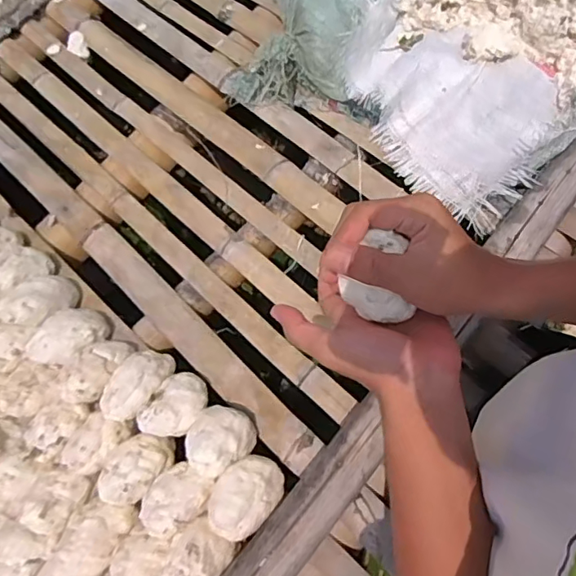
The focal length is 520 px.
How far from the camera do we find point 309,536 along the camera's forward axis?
52.9 cm

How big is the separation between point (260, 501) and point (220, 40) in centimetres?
72.6

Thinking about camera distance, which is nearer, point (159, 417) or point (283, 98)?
point (159, 417)

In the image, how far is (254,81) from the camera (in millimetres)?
795

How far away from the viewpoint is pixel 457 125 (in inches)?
27.06

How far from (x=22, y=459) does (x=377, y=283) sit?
507mm

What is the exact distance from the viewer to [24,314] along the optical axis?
71.9 centimetres

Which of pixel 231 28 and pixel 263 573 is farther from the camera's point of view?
pixel 231 28

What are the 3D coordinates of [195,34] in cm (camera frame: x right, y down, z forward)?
(-14.5, -44.1, 93.4)

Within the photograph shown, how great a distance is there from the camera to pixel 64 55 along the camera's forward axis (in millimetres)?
980

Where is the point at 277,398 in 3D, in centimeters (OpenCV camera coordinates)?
(-0.1, 13.0, 65.6)

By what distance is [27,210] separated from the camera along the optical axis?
0.88 metres

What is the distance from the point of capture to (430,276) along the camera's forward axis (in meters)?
0.34

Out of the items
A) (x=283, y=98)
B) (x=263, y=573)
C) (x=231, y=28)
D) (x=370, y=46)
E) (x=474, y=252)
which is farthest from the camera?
(x=231, y=28)

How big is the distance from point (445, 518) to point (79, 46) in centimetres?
96.8

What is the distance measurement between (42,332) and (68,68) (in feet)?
1.64

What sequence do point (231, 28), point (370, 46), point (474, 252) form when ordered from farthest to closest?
point (231, 28) > point (370, 46) > point (474, 252)

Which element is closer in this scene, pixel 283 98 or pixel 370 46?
pixel 370 46

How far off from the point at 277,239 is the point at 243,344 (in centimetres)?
14.8

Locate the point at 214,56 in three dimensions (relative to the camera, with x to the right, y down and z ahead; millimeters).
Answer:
(-105, -379, 874)

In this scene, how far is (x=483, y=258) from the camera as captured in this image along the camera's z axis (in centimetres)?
34.4

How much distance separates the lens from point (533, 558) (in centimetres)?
21.7

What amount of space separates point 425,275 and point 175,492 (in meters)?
0.39
